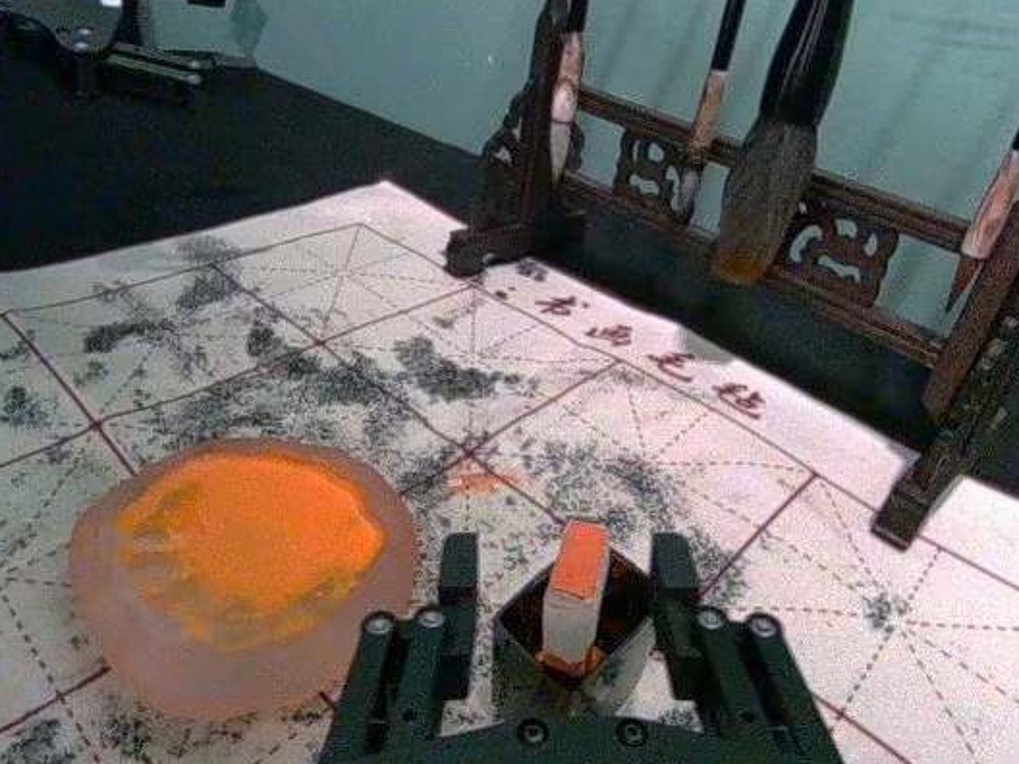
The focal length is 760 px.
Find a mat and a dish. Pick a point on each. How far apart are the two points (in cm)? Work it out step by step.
Mat: pixel (960, 614), depth ≈ 25.1 cm
Dish: pixel (247, 687), depth ≈ 19.0 cm
Gap across the image ≈ 21.4 cm
Depth gap = 25.1 - 19.0 = 6.1 cm
Total distance = √(gap across the image² + depth gap²) = √(21.4² + 6.1²) = 22.3 cm
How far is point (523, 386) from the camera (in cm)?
33.6
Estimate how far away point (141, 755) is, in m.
0.185
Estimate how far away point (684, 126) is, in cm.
34.7
